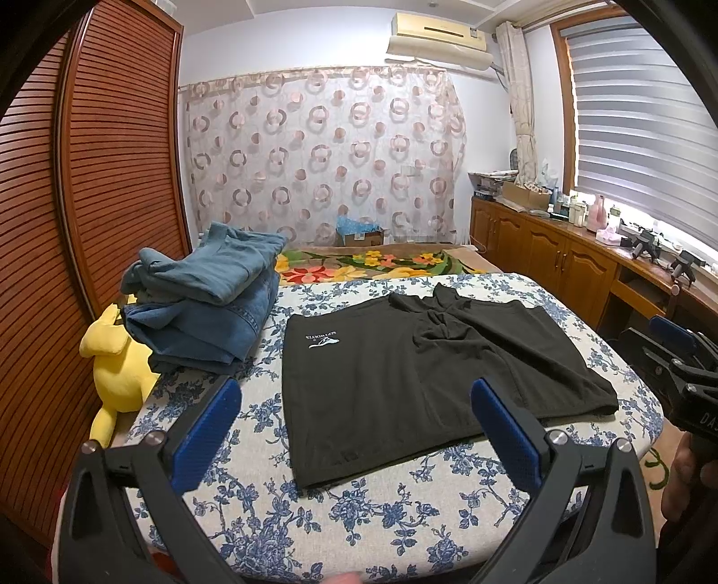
Which is farther from the spot the photo was taken from, the point at (245, 108) or the point at (288, 387)?
=> The point at (245, 108).
Which is farther from the spot the photo was taken from, the point at (416, 213) or the black shorts at (404, 378)?
=> The point at (416, 213).
Which is farther from the spot the photo was taken from, the folded jeans at (207, 306) or the point at (269, 381)?
=> The point at (269, 381).
Which is farther from the spot the photo was taken from, the point at (396, 178) or the point at (578, 357)?
=> The point at (396, 178).
i need the depth for the point at (391, 187)
=> ~2.08 m.
What's the 3D distance the point at (288, 387) to the black shorts at (404, 378)?
=> ~0.13 m.
Compute the norm of the vector from the point at (245, 108) to the point at (396, 178).
=> ~1.35 m.
